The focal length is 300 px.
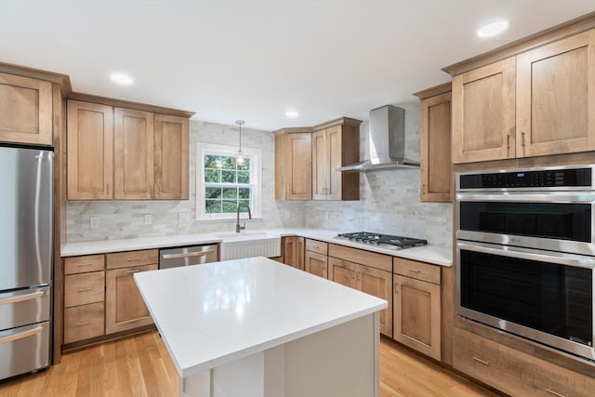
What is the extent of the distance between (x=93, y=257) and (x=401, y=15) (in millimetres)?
3216

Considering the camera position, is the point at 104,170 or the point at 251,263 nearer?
the point at 251,263

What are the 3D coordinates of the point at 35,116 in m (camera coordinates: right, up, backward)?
(-2.16, 0.67, -2.48)

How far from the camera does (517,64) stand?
1981 mm

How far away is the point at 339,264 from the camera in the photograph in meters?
3.44

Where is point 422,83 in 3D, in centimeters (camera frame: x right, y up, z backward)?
(112, 103, -269)

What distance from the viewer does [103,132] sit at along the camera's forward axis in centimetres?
317

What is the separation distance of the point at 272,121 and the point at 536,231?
122 inches

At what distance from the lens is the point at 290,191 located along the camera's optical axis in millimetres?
4492

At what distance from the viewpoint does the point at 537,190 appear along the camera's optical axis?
1.89m

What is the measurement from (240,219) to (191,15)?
10.1 ft

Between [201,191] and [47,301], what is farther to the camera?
[201,191]

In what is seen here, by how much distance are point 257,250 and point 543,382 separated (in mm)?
2870

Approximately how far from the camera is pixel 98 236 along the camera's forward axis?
11.2 feet

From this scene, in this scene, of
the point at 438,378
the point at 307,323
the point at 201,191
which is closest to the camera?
the point at 307,323

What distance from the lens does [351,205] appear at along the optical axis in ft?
13.7

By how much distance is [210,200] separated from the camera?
4219mm

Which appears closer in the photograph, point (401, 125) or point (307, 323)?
point (307, 323)

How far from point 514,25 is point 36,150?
3.54 m

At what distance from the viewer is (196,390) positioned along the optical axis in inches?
61.6

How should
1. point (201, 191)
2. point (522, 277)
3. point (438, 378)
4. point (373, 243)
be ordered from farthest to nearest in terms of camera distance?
1. point (201, 191)
2. point (373, 243)
3. point (438, 378)
4. point (522, 277)

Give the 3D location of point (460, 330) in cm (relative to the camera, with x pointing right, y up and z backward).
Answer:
(126, -102, -233)

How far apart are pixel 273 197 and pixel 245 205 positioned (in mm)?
694
